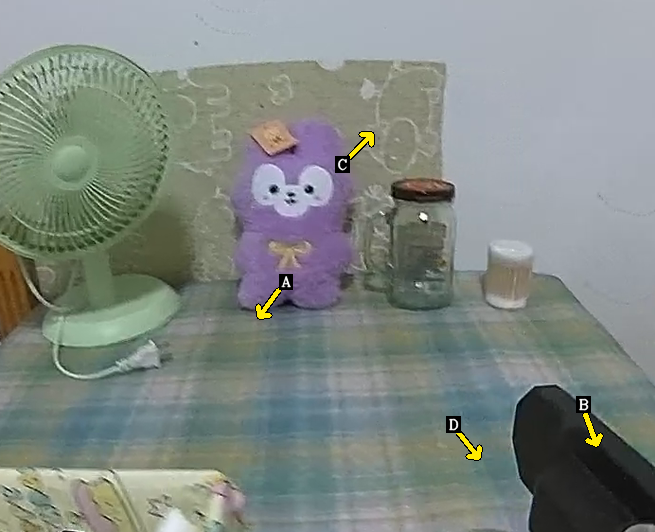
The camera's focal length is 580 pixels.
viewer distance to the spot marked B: 0.07 metres
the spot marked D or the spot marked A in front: the spot marked D
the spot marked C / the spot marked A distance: 0.27 metres
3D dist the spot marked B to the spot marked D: 0.36 metres
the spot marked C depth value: 0.72 metres
